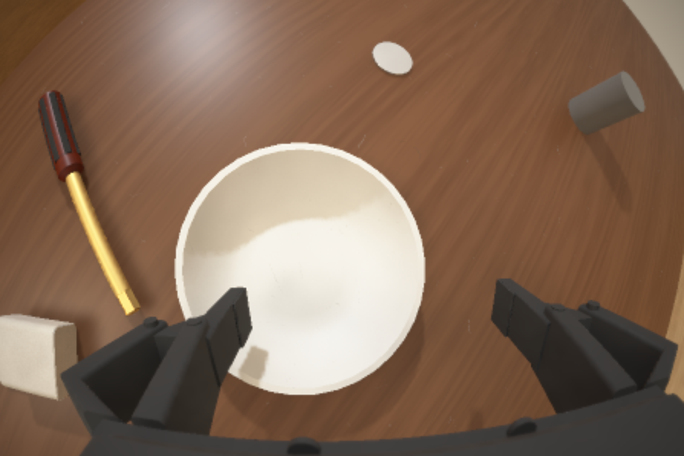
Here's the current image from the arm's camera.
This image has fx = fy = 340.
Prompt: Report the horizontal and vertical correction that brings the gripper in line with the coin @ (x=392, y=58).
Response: Right by 1.8 centimetres, up by 11.5 centimetres

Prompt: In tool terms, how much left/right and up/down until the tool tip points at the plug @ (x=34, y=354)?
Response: Left by 15.0 centimetres, down by 1.7 centimetres

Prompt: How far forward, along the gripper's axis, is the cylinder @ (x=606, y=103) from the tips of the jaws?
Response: 10.3 centimetres

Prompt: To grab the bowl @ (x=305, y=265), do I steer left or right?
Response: Left

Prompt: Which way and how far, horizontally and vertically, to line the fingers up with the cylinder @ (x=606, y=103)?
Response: Right by 19.1 centimetres, up by 11.3 centimetres

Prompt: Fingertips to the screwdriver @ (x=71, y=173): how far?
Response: 15.4 centimetres

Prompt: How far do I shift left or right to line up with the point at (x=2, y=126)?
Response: Left by 21.7 centimetres

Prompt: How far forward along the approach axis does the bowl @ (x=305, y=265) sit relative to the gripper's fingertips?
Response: 3.7 centimetres

